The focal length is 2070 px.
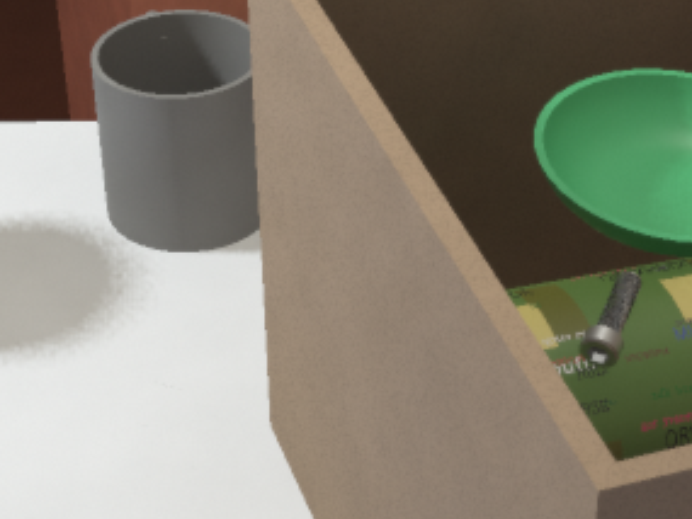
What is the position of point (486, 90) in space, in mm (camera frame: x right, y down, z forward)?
(52, -62, 765)

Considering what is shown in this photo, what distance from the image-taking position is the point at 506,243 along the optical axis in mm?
809

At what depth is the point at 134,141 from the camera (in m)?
0.904

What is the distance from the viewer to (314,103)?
2.163 ft

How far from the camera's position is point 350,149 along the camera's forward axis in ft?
2.057

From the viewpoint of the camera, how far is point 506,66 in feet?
2.498

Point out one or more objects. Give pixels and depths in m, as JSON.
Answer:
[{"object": "mug", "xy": [178, 141], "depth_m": 0.899}, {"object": "bolt", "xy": [610, 323], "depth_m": 0.620}]

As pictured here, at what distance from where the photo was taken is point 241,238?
0.939 metres

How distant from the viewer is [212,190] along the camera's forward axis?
0.916m

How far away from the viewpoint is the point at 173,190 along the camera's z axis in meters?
0.913
